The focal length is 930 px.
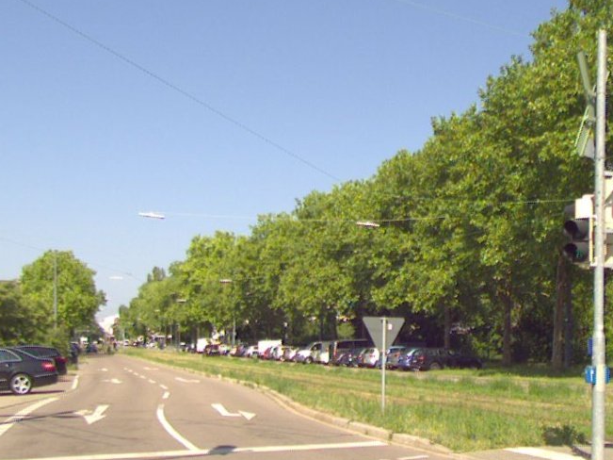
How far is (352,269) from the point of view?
68.7m

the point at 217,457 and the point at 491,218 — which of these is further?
the point at 491,218

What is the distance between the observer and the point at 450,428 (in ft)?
45.2

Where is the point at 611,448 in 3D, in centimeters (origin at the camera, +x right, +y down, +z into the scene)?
(435, 297, 1295)

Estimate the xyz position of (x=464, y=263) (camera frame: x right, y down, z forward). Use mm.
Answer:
(9243, 1909, 54451)

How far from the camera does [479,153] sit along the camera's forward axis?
147ft

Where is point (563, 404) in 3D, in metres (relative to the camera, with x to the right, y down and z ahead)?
(5.98, 3.90, 21.30)

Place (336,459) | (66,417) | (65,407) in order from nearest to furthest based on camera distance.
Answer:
1. (336,459)
2. (66,417)
3. (65,407)

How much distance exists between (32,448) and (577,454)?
24.9 ft

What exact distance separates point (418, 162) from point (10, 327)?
26449mm

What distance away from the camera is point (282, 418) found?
59.0 feet

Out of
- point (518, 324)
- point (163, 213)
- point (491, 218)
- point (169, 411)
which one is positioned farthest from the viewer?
point (518, 324)

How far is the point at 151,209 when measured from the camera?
5038cm

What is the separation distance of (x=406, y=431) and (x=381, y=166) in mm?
55916

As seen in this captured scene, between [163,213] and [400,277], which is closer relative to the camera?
[163,213]

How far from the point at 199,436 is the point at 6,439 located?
307 cm

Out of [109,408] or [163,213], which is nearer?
[109,408]

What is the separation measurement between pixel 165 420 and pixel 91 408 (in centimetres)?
384

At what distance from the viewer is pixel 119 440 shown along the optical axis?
14.1 m

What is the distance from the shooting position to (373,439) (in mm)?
13889

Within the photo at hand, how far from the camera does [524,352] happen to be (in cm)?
6848

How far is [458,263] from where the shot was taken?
179 ft

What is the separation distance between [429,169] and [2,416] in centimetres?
4263
